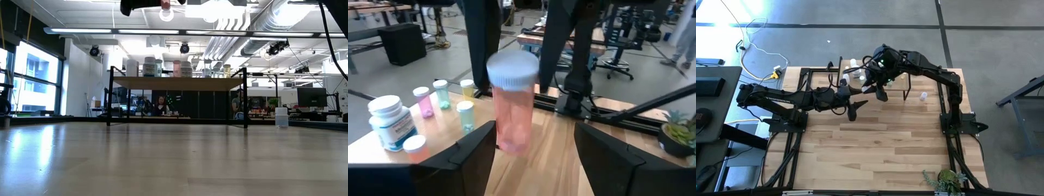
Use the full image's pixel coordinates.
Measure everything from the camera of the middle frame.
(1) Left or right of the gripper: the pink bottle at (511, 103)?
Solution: Looks like left.
